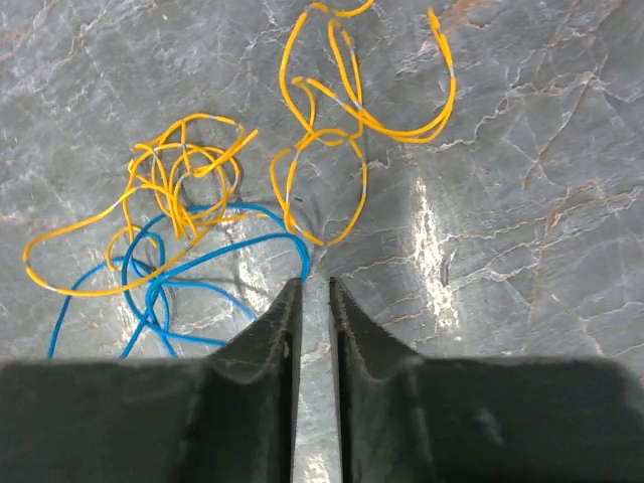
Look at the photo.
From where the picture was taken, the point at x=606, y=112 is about 0.15 m away.
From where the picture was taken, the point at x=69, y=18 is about 0.16 m away.
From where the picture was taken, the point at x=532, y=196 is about 0.16 m away.
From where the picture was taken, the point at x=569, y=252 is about 0.16 m away.
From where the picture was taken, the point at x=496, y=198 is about 0.16 m away.
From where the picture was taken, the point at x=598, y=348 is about 0.16 m away.
